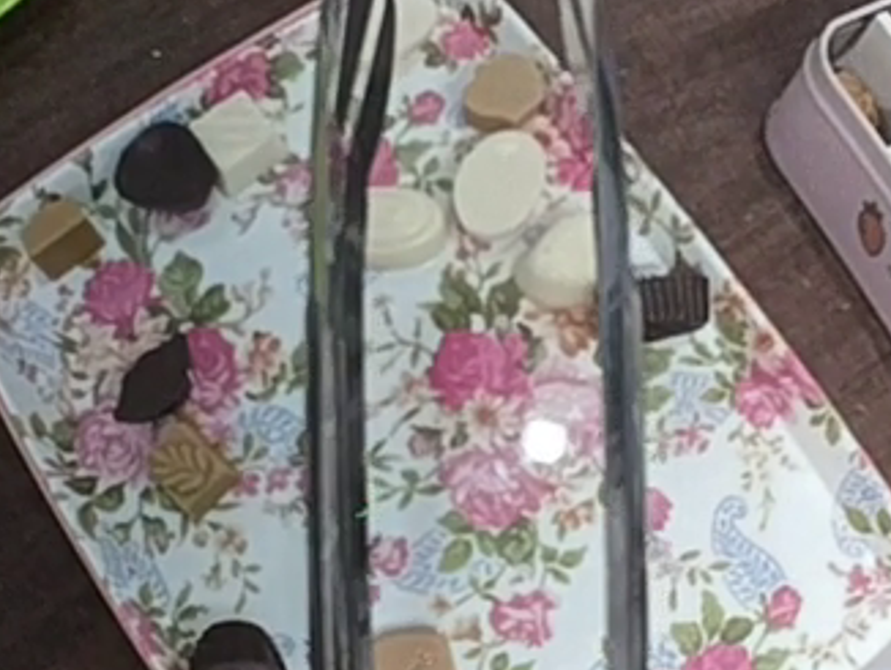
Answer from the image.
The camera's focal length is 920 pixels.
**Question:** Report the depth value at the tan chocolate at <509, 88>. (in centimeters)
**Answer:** ~29.1 centimeters

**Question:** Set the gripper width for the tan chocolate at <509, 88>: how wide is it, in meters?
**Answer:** ~0.026 meters

